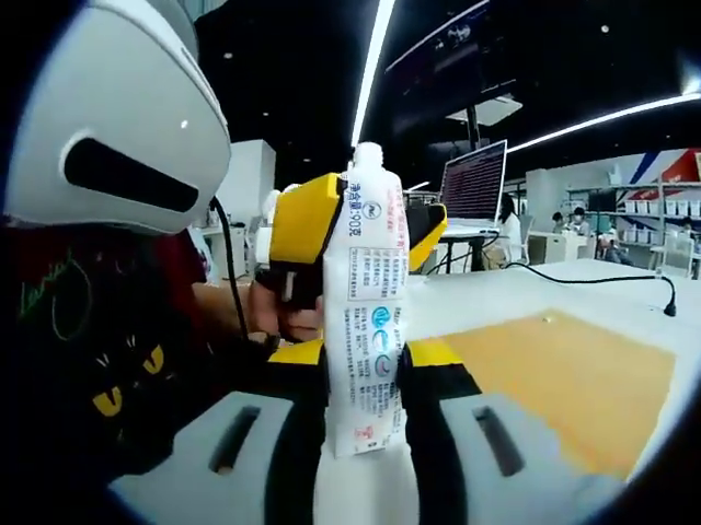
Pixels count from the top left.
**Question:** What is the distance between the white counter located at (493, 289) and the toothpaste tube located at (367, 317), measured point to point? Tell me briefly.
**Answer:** Best guess: 17.2 in.

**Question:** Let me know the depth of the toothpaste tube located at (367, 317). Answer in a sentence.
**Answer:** I'd estimate 3.7 in.

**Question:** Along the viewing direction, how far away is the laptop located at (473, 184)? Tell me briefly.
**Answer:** 24.6 in.

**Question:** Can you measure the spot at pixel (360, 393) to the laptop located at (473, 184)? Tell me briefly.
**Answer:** About 27.0 in, straight-line.

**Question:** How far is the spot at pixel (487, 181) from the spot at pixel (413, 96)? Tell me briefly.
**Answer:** Somewhere around 18.1 in.

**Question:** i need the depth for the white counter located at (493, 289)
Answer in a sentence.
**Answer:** I'd say 16.7 in.

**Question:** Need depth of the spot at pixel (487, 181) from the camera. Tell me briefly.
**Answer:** Depth: 22.0 in.

